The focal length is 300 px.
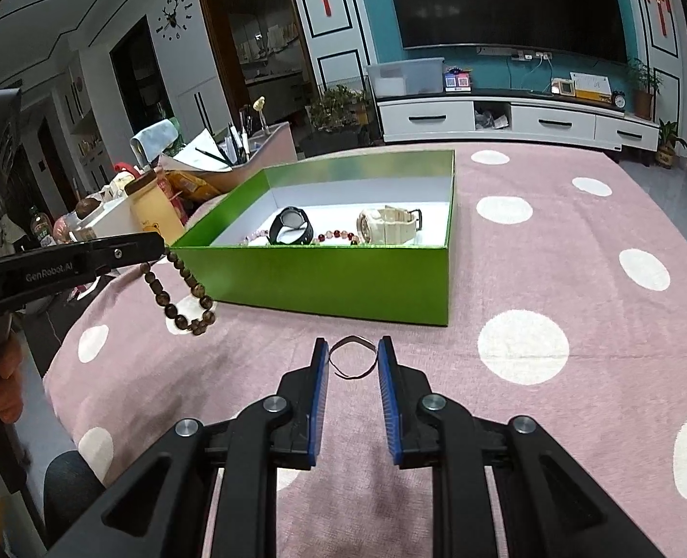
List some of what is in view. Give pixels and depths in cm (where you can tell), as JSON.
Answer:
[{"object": "bracelet", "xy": [184, 289]}, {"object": "box", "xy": [320, 274], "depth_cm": 22.4}, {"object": "thin dark ring", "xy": [353, 356]}]

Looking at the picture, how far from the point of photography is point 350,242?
12.87 inches

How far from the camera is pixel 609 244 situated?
0.230 metres

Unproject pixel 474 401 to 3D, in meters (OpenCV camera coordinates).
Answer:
(0.083, 0.080, 0.168)

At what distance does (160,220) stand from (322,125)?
1.813 metres

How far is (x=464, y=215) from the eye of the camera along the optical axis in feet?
1.092

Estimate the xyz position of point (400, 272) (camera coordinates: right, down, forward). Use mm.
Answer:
(38, -4, 197)

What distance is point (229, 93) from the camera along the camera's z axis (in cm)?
222.3

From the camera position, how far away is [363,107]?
5.993 ft

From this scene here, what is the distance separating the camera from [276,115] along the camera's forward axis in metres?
3.156

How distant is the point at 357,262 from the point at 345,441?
11.9cm

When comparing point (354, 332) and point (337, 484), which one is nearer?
point (337, 484)

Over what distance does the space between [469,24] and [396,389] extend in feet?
7.242

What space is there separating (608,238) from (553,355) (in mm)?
193

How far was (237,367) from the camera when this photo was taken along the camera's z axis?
0.770 ft

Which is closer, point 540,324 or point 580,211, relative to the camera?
point 540,324

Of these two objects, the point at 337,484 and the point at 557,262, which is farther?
the point at 557,262

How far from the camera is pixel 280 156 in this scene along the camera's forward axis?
59.2cm
